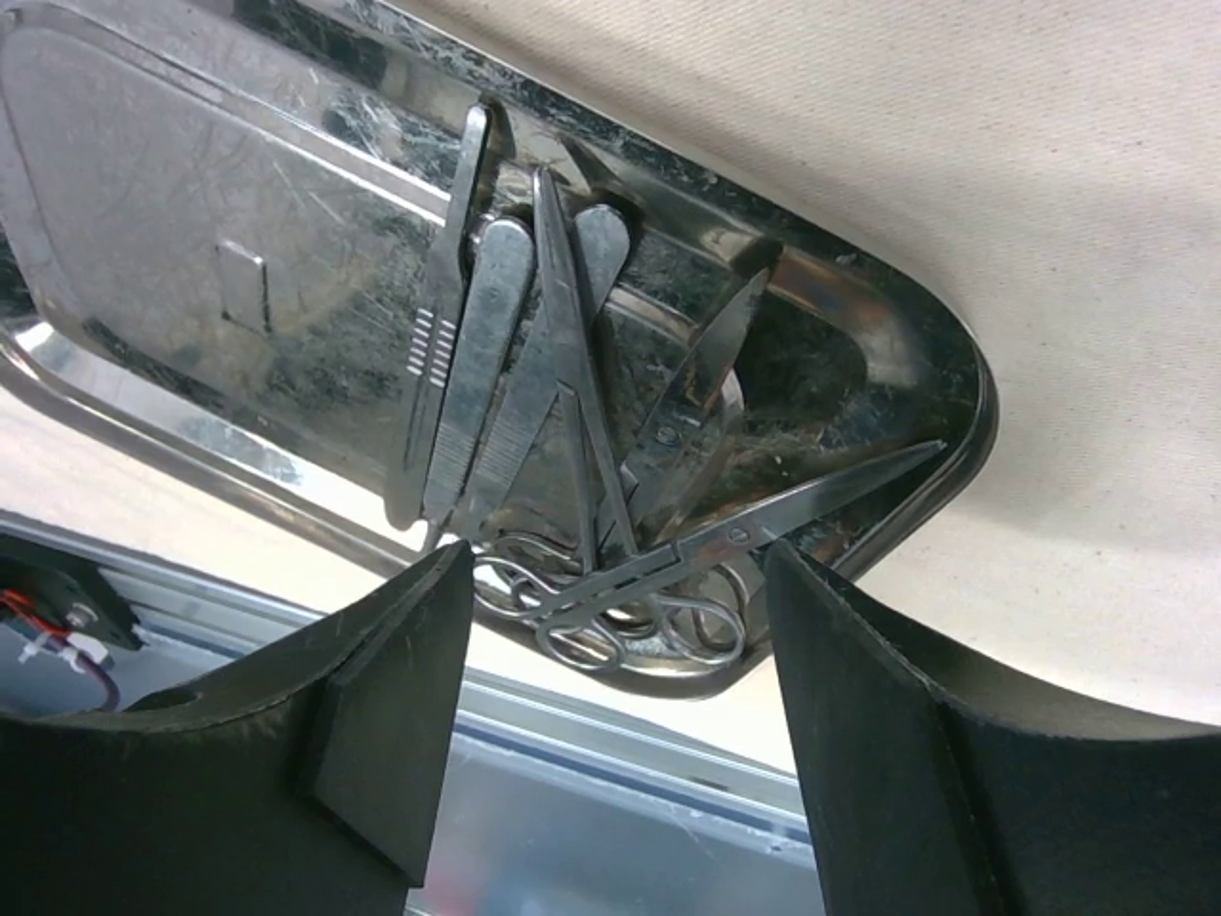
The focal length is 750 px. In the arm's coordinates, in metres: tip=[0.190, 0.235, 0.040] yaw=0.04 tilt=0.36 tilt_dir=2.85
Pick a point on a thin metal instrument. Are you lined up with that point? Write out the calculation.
Thin metal instrument: at (439, 315)
Going straight down, the gripper lands at: (659, 472)
Offset right in the image ≈ -0.050 m
Offset up in the image ≈ 0.031 m
Image right, in the arm's axes = (cos(yaw), sin(yaw)) = (cos(0.04), sin(0.04)) = (0.999, 0.040)
Image up, in the arm's axes = (-sin(yaw), cos(yaw)) = (-0.040, 0.999)
Move = offset right × image right + offset up × image up = -0.050 × (0.999, 0.040) + 0.031 × (-0.040, 0.999) = (-0.051, 0.029) m
Target = tip + move = (0.190, 0.235) + (-0.051, 0.029) = (0.139, 0.264) m
Distance to move = √((-0.051)² + 0.029²) = 0.059 m
Lined up (within 0.02 m)? 0.059 ≥ 0.02, so no
